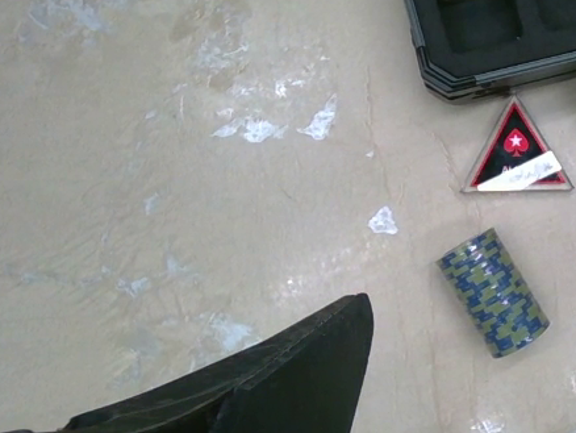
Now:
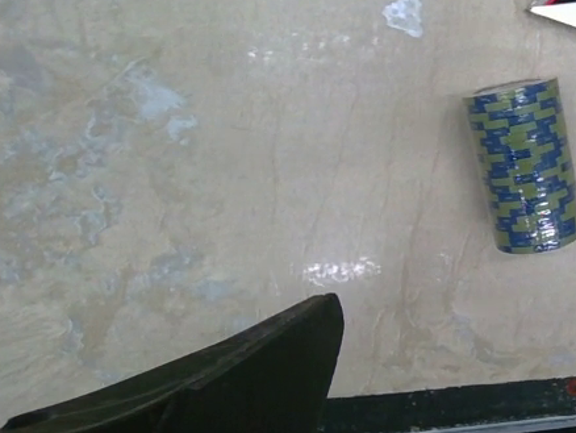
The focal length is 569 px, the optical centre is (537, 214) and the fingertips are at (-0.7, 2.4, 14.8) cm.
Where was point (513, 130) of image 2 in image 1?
[473, 271]
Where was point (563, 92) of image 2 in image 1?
[502, 235]
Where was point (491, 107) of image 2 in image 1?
[454, 260]
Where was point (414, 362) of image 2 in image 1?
out of view
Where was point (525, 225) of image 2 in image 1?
[504, 332]
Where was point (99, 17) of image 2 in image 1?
[187, 292]
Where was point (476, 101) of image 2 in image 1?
[443, 260]
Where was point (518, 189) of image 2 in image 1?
[490, 309]
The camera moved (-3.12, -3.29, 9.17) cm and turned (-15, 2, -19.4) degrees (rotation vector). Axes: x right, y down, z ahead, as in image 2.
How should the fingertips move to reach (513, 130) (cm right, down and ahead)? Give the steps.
Match in image 1: (473, 271)
Lens distortion: small
Without the rotation = (473, 271) rotated by (15, -2, 19.4) degrees = (462, 95)
Parallax in x = 462 - 513 = -51 px
Pixels from centre = 462 - 537 = -75 px
Depth = (focal length * move right - pixels from centre * move ahead) / parallax = (569 * (-3.12) - (-75) * 9.17) / (-51) = (-1775.28 - (-687.75)) / (-51) = -1087.53 / (-51) = 21.3 cm
Right of the camera = (x - centre x) * depth / focal length = (513 - 537) * 21.3 / 569 = -0.9 cm
Down from the camera = (y - centre y) * depth / focal length = (130 - 214) * 21.3 / 569 = -3.1 cm
From the fingertips = (right, down, depth) - fingertips = (-0.9, -3.1, 21.3) - (-0.7, 2.4, 14.8) = (-0.2, -5.5, 6.5) cm
Between the fingers? no
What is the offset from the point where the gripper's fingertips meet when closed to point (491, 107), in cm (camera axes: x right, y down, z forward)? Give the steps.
Match in image 1: (454, 260)
Lens distortion: small
Without the rotation = (454, 260) rotated by (15, -2, 19.4) degrees = (447, 78)
Parallax in x = 447 - 491 = -44 px
Pixels from centre = 447 - 537 = -90 px
Depth = (focal length * move right - pixels from centre * move ahead) / parallax = (569 * (-3.12) - (-90) * 9.17) / (-44) = (-1775.28 - (-825.3)) / (-44) = -949.98 / (-44) = 21.6 cm
Right of the camera = (x - centre x) * depth / focal length = (491 - 537) * 21.6 / 569 = -1.7 cm
Down from the camera = (y - centre y) * depth / focal length = (107 - 214) * 21.6 / 569 = -4.1 cm
From the fingertips = (right, down, depth) - fingertips = (-1.7, -4.1, 21.6) - (-0.7, 2.4, 14.8) = (-1.0, -6.5, 6.8) cm
Between the fingers? no
